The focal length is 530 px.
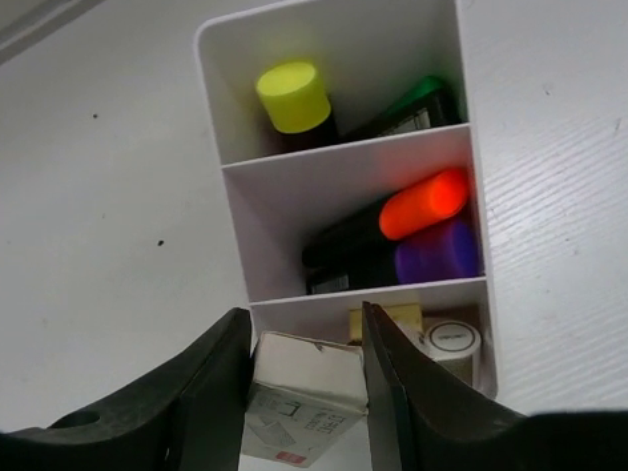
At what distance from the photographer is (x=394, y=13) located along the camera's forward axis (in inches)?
7.55

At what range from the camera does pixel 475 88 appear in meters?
0.302

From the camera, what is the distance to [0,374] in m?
0.340

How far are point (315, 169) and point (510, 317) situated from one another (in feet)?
0.442

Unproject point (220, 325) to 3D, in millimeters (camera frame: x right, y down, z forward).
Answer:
(-23, 22, 127)

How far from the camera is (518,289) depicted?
0.883ft

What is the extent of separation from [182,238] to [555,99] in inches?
9.14

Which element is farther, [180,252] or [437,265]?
[180,252]

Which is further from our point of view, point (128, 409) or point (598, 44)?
point (598, 44)

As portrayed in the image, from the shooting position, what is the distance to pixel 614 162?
272 mm

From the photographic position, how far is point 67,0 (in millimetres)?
418

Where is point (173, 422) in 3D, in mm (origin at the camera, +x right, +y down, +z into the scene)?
(-20, 27, 75)

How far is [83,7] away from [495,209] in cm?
34.0

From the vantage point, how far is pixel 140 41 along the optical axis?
0.378m

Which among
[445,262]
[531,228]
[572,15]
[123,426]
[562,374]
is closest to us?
[123,426]

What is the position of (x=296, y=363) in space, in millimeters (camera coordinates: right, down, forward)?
(-4, 31, 128)

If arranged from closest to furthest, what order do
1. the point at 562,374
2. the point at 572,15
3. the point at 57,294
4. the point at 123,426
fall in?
the point at 123,426
the point at 562,374
the point at 572,15
the point at 57,294

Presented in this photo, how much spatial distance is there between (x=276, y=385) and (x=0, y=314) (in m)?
0.305

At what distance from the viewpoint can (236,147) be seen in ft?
0.707

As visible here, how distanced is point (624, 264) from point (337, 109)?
0.163 metres

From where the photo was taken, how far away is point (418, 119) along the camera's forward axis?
0.207 meters

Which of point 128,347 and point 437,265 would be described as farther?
point 128,347
